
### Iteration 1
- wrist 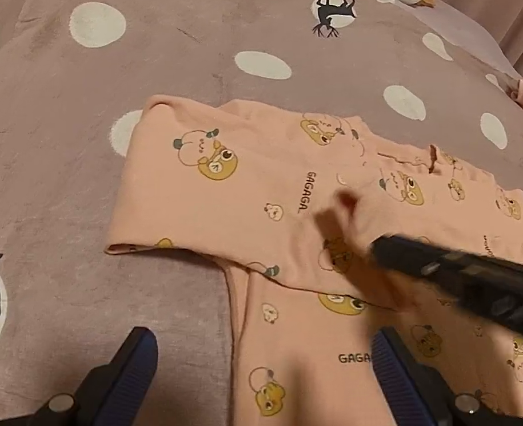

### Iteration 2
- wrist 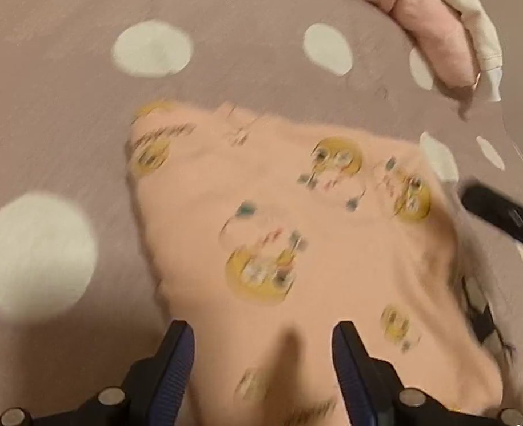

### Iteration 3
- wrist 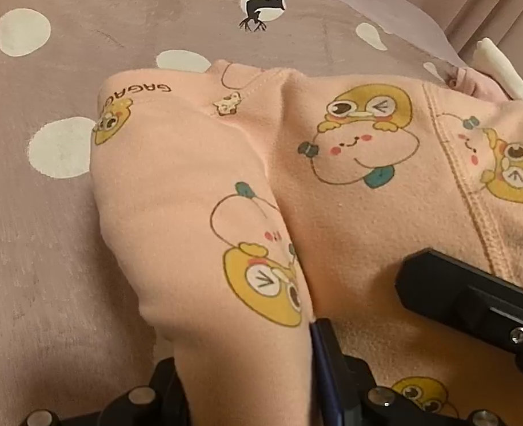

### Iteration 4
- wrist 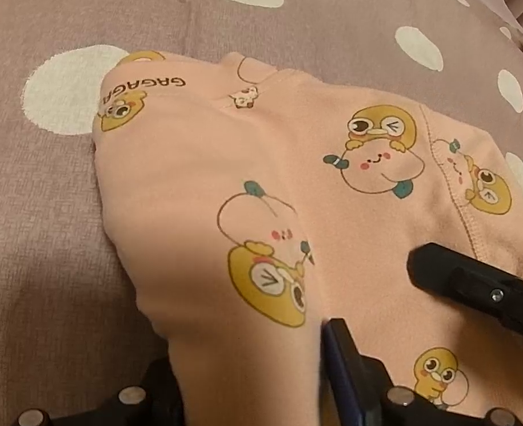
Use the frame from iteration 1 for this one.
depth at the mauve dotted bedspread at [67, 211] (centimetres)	18.1
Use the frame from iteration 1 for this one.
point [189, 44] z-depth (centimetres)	33.7
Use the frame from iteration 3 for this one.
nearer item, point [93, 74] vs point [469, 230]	point [469, 230]
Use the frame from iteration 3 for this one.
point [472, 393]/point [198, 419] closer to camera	point [198, 419]
